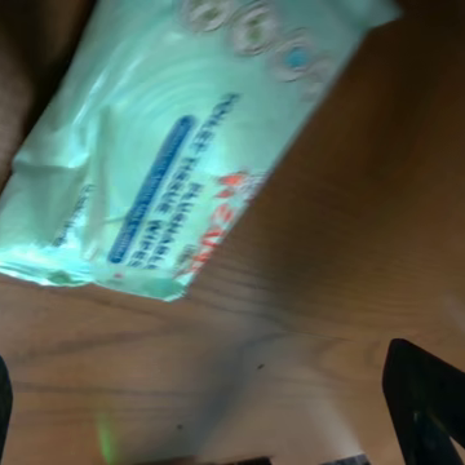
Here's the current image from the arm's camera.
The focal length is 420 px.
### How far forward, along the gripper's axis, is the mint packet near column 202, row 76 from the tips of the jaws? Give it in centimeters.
Approximately 3.9 cm.

